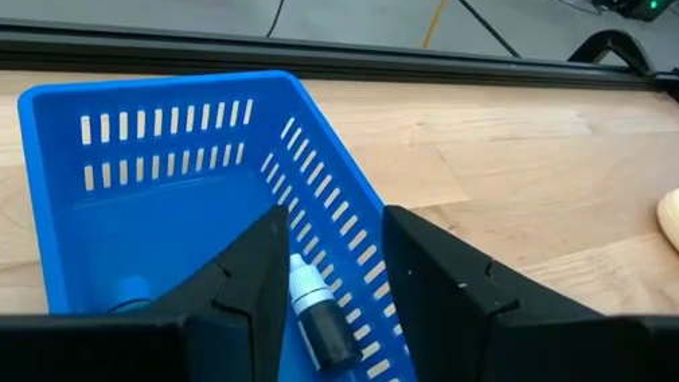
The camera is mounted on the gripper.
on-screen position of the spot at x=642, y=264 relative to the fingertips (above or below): below
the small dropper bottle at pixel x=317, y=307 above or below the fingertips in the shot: below
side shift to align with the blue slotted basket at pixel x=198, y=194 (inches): left by 2
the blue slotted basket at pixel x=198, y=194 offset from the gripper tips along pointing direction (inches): 4
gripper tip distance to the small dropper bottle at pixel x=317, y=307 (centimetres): 8
